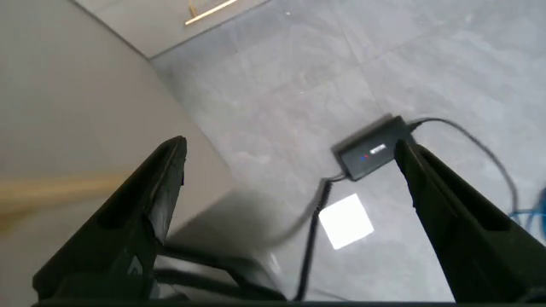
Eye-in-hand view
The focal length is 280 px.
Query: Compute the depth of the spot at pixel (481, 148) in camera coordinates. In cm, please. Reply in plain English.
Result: 85.4 centimetres from the camera.
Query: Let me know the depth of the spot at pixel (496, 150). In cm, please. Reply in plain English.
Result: It's 85.7 centimetres away.
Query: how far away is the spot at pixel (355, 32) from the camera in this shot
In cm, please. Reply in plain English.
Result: Approximately 83.3 centimetres.
